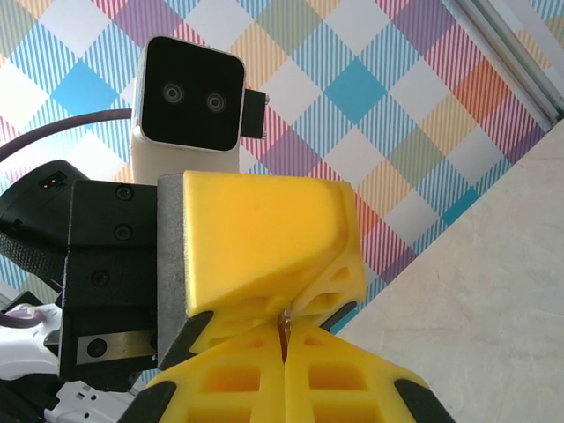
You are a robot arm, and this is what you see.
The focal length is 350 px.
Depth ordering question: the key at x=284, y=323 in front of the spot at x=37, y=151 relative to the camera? Yes
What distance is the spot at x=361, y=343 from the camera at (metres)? 0.60 m
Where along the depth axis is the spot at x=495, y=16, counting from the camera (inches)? 24 in
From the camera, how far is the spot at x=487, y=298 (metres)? 0.46 m
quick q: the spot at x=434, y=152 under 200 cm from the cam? Yes
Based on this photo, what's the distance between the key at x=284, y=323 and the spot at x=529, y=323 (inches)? 17 in
